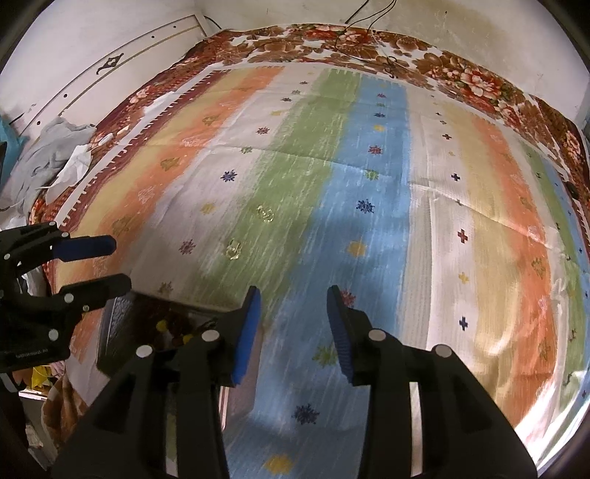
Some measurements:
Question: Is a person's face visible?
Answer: No, none is visible.

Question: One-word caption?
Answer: Stripes

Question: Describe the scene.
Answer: A wide cloth with coloured stripes and small star-like and cross-shaped motifs is spread out, with a brown floral fabric showing along its far edge. Black gripper fingers with blue pads reach in from the bottom, and another black gripper is at the left beside a dark, shiny box-like object. A pale wall and some cables are in the background.

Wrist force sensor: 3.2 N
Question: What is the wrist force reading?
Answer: The wrist force sensor reads 3.2 N.

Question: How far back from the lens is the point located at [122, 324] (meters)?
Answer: 0.169 m

